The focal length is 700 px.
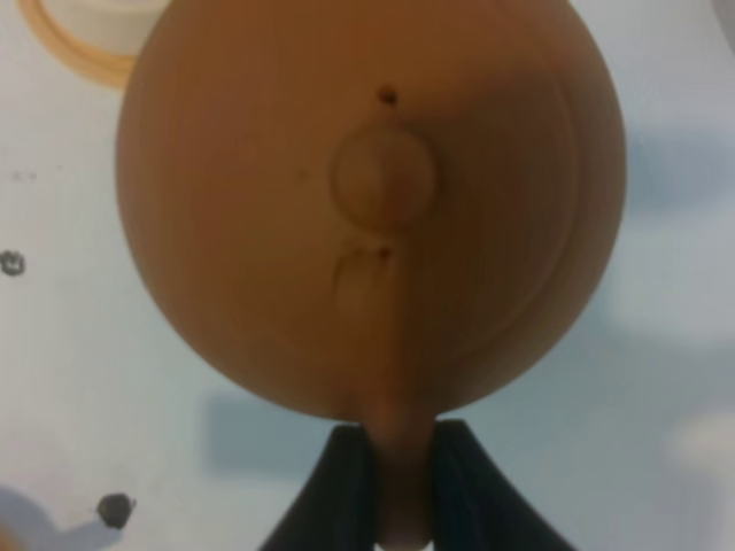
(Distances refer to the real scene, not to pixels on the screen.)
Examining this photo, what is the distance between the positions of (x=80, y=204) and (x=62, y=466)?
0.075 metres

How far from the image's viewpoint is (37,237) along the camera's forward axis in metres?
0.201

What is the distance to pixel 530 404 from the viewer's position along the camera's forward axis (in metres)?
0.242

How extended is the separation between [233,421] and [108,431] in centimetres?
3.6

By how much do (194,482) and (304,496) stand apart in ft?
0.425

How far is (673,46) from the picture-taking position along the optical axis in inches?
10.56

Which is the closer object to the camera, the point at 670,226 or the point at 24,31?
the point at 24,31

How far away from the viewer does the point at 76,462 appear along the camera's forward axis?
201mm

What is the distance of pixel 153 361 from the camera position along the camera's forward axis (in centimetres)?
20.8

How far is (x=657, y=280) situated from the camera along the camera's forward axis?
10.16 inches

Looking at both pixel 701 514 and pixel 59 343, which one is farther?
pixel 701 514

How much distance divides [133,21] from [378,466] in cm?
13.5

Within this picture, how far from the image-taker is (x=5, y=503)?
0.195 meters

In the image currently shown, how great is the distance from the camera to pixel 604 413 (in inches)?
9.80

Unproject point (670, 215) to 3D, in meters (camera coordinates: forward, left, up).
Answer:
(0.262, -0.112, 0.023)

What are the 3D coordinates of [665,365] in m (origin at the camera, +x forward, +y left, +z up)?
(0.256, -0.107, -0.032)

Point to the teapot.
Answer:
[370, 207]
